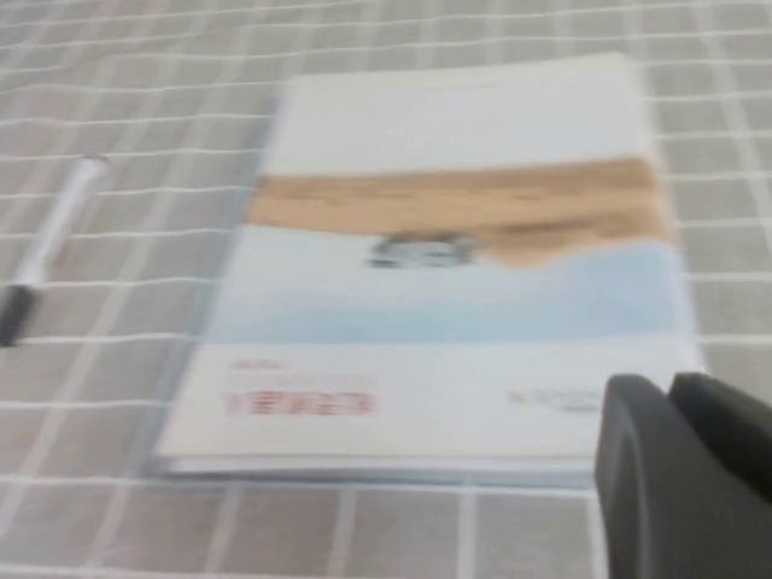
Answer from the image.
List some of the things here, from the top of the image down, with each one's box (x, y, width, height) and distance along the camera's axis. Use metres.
white book: [157, 54, 545, 431], 0.349 m
white marker pen: [0, 156, 109, 191], 0.394 m

